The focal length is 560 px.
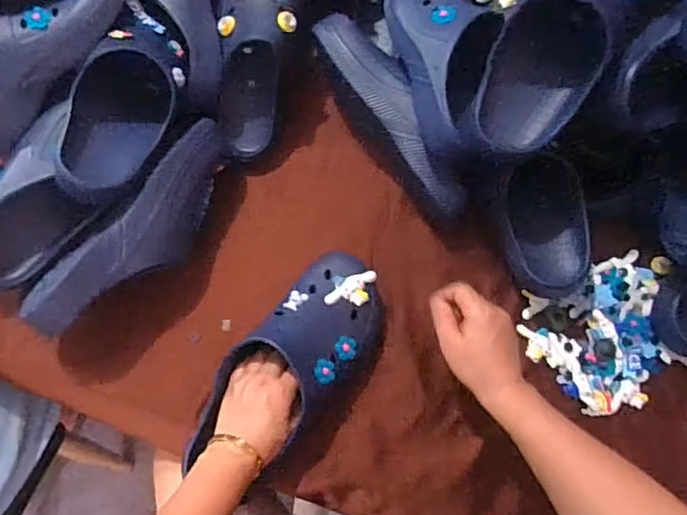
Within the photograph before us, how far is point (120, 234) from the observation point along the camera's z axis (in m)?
0.592

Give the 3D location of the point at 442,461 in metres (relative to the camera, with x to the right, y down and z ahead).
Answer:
(0.104, 0.215, 0.595)

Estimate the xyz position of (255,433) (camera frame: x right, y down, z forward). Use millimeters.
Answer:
(-84, 168, 538)

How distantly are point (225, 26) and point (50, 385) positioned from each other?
471 millimetres

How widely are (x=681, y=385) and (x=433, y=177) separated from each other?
36.0 cm

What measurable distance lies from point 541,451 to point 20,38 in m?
0.660

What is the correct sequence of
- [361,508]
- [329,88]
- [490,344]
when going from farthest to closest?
[329,88]
[361,508]
[490,344]

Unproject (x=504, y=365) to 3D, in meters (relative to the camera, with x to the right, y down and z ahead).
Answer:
(0.148, 0.100, 0.518)

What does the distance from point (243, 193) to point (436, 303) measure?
0.312m

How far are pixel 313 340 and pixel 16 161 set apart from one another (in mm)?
387

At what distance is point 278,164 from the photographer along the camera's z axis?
761 mm

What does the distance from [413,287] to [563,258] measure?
0.172 m

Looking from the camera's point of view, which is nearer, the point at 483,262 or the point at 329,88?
the point at 483,262

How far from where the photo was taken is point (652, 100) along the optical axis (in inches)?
24.98

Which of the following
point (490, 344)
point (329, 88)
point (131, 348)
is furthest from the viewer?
point (329, 88)

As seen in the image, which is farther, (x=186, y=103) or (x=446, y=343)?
(x=186, y=103)

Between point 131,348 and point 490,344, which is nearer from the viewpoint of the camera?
point 490,344

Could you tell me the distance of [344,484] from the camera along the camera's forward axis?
0.595m

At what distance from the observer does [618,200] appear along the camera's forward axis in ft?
2.276

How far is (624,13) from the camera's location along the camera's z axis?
1.778 feet

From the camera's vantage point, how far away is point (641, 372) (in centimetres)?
62.7

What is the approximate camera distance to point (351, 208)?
74.4 cm

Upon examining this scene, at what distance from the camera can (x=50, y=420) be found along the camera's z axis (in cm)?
77.4
